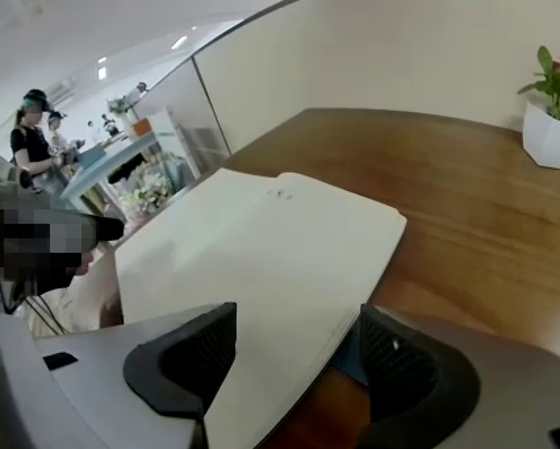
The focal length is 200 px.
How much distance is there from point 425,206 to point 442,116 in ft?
0.841

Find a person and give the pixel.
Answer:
(34,137)

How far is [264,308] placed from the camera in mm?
125

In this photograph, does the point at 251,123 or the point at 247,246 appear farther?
the point at 251,123

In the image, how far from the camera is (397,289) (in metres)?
0.115

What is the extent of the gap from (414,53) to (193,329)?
0.440 meters

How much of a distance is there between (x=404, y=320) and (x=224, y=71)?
0.769m

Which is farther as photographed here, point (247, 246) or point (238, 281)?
point (247, 246)

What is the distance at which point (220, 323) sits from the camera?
83mm

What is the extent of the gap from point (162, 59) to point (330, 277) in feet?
18.294

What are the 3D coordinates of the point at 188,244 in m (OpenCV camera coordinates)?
(-0.094, 0.021, 0.196)

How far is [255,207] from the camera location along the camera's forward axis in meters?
0.204

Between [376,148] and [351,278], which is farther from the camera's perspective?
[376,148]

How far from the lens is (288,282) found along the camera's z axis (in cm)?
13.3

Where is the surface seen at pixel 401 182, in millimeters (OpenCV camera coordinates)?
(125, -42, 179)

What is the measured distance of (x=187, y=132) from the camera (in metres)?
1.085

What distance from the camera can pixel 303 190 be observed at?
197 mm

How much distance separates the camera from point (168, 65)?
3405mm
